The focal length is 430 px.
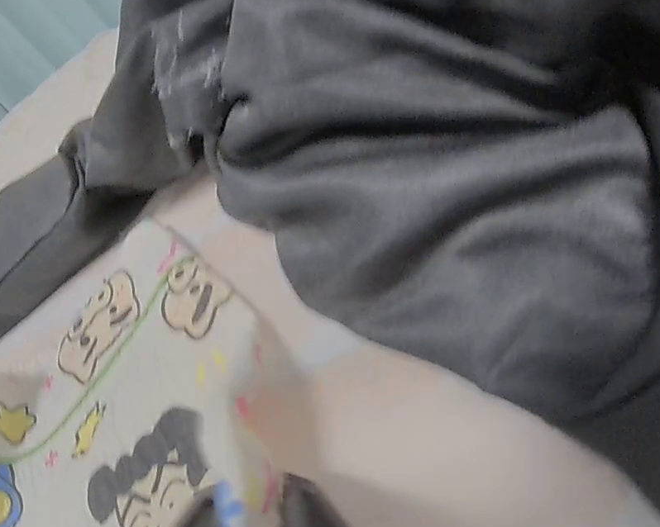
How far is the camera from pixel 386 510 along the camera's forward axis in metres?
0.09

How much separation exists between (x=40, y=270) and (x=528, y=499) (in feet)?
0.71

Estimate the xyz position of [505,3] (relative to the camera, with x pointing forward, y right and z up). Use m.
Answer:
(0.073, 0.035, 0.048)

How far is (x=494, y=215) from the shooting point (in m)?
0.09

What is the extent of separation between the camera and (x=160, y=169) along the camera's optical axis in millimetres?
159

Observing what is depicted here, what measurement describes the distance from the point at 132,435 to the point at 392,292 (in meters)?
0.08

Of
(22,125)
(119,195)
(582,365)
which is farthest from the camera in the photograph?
(22,125)

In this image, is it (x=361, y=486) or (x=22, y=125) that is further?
(x=22, y=125)

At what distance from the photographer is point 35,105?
682 mm

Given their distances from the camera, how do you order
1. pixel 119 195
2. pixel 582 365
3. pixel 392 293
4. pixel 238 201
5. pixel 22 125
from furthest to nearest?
pixel 22 125
pixel 119 195
pixel 238 201
pixel 392 293
pixel 582 365

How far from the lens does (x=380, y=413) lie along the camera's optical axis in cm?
10.0

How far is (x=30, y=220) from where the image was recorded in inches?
7.27

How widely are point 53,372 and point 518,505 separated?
17.7cm

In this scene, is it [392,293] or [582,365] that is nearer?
[582,365]

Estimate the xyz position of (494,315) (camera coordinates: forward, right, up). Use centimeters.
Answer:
(8.8, 3.4, -1.1)

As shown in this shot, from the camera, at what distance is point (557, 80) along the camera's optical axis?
81 millimetres

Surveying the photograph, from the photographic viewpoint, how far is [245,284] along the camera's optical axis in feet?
0.46

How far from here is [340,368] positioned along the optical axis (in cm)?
11.0

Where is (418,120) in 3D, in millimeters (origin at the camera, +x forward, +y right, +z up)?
(98, 21, 33)

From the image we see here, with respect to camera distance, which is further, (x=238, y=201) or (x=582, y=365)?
(x=238, y=201)

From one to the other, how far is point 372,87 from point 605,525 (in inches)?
4.06

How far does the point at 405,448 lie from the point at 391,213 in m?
0.05

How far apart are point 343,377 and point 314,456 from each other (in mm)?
21
